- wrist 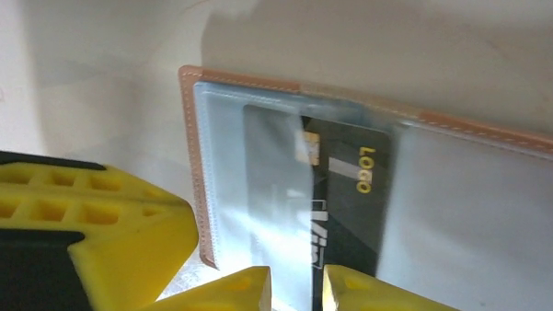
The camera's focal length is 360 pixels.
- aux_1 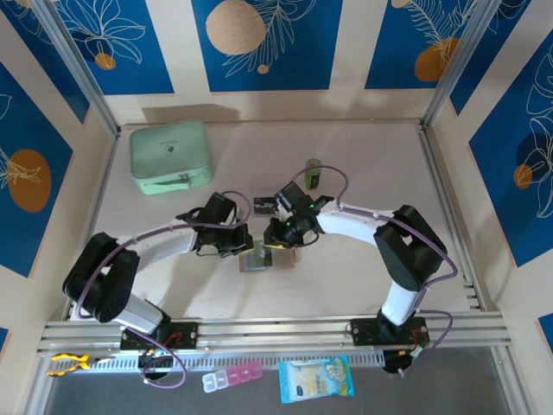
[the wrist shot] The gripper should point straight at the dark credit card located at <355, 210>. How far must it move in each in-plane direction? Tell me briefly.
Approximately 0.018 meters right and 0.004 meters up.
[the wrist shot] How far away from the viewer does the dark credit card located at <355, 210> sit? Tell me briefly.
It's roughly 0.116 meters from the lens.
